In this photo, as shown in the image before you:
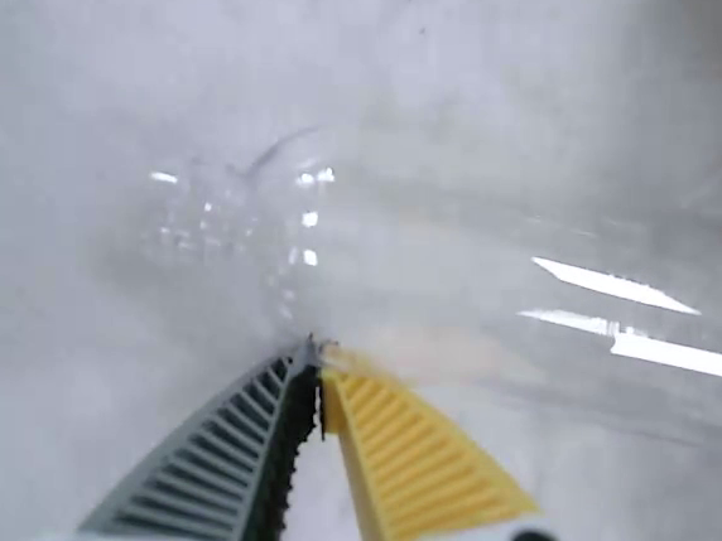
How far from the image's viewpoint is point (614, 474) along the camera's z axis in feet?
0.442

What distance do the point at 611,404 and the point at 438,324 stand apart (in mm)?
44

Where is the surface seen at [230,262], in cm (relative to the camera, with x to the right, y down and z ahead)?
(-2.9, -0.2, 12.5)

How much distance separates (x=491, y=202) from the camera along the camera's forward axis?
12.2 centimetres

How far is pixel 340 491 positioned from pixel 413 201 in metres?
0.070

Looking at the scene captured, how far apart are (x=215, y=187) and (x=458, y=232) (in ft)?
0.174

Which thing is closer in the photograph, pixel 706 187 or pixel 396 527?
pixel 396 527

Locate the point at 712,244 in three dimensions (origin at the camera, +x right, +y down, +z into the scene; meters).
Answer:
(0.076, -0.006, 0.124)

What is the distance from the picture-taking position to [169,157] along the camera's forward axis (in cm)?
12.0

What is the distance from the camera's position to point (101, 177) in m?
0.121

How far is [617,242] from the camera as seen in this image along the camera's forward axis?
0.407ft

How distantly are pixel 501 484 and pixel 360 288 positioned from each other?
5.2 cm

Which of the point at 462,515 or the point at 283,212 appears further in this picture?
the point at 283,212

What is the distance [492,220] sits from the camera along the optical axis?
123 millimetres

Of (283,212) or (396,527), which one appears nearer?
(396,527)

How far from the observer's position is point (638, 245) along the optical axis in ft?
0.408

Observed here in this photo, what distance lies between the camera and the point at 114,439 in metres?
0.133
